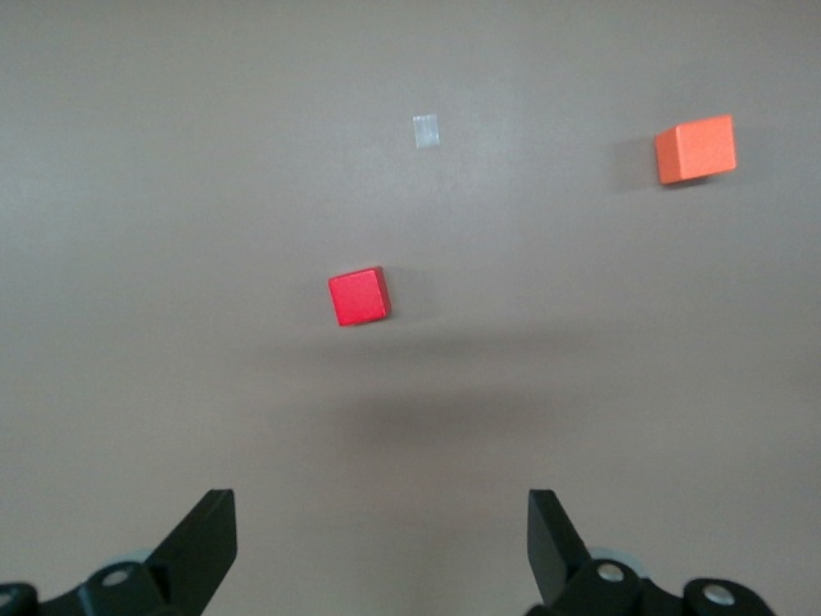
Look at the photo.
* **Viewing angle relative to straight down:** 9°
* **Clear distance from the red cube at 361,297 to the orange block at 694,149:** 286 millimeters
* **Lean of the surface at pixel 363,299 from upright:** 90°
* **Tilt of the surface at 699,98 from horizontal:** 0°
